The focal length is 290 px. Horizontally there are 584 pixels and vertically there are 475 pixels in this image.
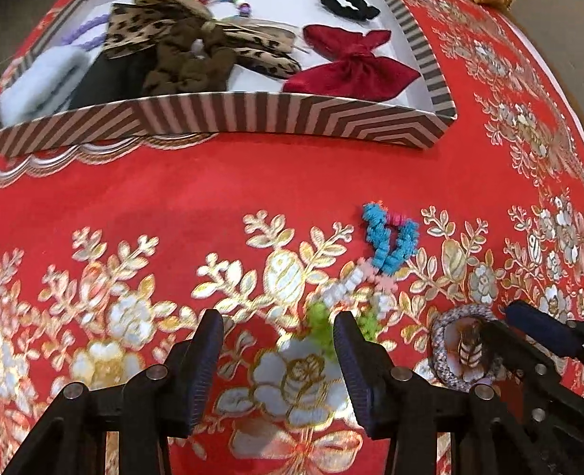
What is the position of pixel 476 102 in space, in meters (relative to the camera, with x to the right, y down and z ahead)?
(0.170, -0.124, 0.207)

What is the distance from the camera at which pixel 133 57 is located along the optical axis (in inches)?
5.50

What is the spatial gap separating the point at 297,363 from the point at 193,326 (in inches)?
2.12

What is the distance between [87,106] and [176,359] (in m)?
0.16

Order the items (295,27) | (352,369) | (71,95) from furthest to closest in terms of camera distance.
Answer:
(295,27)
(71,95)
(352,369)

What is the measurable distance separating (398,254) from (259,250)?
0.07m

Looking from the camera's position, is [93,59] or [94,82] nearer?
[94,82]

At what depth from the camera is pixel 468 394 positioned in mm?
69

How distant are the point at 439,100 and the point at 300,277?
0.14m

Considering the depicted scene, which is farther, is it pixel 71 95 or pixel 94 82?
pixel 71 95

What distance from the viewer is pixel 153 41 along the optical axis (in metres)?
0.14

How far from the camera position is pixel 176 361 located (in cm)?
8.2

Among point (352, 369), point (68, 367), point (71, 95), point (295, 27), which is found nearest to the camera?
point (352, 369)

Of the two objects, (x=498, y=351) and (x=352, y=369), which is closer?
(x=352, y=369)

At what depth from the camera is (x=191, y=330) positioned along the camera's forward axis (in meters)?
0.13

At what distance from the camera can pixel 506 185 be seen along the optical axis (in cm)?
18.3

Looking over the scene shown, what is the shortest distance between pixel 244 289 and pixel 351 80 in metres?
0.14

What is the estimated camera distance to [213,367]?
3.83 inches

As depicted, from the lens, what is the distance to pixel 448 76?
8.34 inches

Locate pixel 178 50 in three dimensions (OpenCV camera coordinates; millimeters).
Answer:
(-68, -118, 145)

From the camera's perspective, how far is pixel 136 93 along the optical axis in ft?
0.46

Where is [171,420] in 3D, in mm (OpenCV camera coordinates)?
(-31, 48, 61)

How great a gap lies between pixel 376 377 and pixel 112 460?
0.15 m
